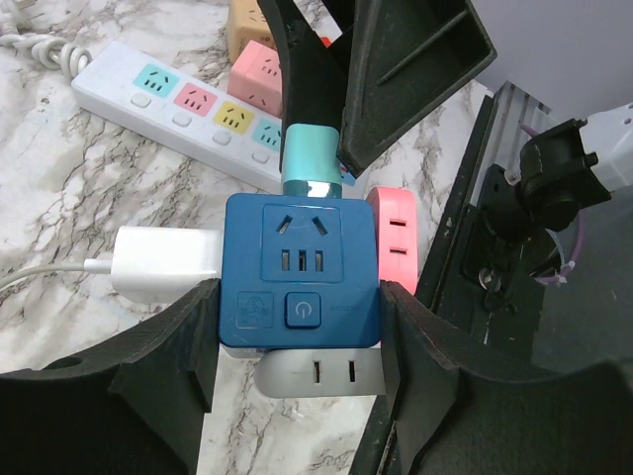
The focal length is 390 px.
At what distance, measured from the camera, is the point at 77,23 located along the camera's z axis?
0.42 meters

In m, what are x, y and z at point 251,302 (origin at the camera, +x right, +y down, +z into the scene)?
(-0.024, 0.021, 0.137)

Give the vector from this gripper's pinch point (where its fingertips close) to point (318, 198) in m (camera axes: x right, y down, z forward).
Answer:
(0.006, -0.036, 0.005)

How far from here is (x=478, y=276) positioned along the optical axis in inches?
17.68

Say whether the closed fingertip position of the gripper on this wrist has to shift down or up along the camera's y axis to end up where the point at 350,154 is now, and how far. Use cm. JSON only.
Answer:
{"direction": "up", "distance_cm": 5.5}

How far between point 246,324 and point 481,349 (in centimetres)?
7.9

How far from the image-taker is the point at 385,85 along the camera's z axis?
0.17 meters

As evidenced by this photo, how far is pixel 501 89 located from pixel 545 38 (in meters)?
0.09

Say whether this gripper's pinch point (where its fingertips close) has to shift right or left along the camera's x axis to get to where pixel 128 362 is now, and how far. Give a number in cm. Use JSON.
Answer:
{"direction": "left", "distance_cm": 3.0}

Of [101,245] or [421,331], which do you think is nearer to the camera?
[421,331]

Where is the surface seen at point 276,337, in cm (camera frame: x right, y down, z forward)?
(-1.5, 3.3, 13.5)

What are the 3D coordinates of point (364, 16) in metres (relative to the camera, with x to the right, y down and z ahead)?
(0.018, -0.092, 0.156)

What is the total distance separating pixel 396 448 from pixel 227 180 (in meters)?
0.30

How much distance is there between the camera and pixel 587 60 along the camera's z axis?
23.02 inches

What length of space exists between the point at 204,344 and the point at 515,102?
2.289 ft

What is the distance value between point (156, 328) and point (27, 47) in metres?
0.43

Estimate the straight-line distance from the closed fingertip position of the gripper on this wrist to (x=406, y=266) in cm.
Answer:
4.3

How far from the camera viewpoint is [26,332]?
0.944ft

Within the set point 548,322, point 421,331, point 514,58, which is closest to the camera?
point 421,331

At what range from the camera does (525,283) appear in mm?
473

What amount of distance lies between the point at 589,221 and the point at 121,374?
67.0cm

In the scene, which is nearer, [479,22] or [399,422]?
[399,422]

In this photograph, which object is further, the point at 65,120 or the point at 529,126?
the point at 529,126

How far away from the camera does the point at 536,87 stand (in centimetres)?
64.3

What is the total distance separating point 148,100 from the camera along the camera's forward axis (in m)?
0.37

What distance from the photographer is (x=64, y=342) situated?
0.29 metres

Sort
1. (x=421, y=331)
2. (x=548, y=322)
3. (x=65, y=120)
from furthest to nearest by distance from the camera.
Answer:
(x=548, y=322), (x=65, y=120), (x=421, y=331)
